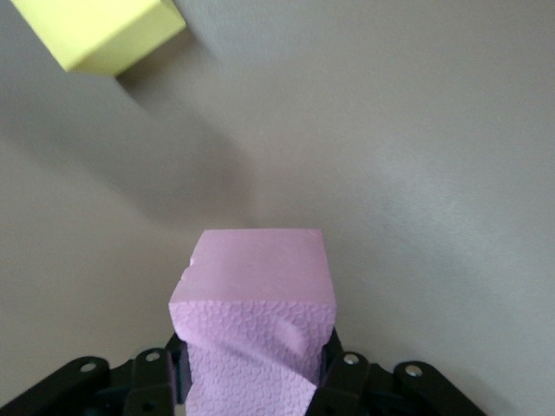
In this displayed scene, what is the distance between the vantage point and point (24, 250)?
26.9cm

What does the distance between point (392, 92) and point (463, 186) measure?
0.10 meters

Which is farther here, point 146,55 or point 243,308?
point 146,55

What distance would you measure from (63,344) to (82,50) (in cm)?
25.8

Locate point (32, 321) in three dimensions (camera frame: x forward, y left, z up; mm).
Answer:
(291, 216, -96)

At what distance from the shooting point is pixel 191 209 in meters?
0.26

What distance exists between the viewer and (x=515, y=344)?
0.32 metres

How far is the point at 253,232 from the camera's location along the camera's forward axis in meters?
0.17

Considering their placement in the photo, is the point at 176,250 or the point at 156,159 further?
the point at 176,250

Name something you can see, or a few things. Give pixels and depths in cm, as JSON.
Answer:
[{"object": "yellow block", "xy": [105, 29], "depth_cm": 16.8}, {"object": "pink block", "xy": [261, 303], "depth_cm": 11.7}]

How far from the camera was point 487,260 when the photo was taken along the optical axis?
0.29 meters

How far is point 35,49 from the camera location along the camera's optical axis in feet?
0.73

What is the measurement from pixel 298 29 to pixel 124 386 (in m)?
0.22

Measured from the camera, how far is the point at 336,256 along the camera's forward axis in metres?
0.28

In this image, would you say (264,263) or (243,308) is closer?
(243,308)

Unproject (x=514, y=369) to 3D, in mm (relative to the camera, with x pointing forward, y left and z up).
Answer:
(327, -230, -155)

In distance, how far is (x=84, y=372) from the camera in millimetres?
104

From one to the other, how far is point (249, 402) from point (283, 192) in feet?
0.52
